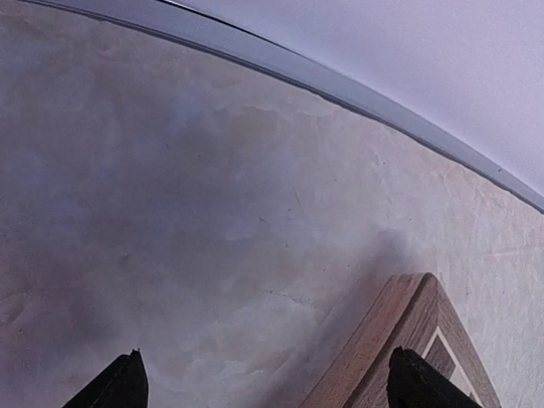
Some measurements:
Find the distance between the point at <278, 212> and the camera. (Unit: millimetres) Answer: 150 mm or so.
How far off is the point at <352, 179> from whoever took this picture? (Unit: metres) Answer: The camera is 0.177 m from the point at <352, 179>.
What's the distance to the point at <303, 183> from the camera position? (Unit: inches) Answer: The depth is 6.3 in.
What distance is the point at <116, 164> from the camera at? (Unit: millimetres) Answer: 118 mm, roughly.
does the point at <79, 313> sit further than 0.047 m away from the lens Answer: yes
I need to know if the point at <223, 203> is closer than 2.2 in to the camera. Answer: no
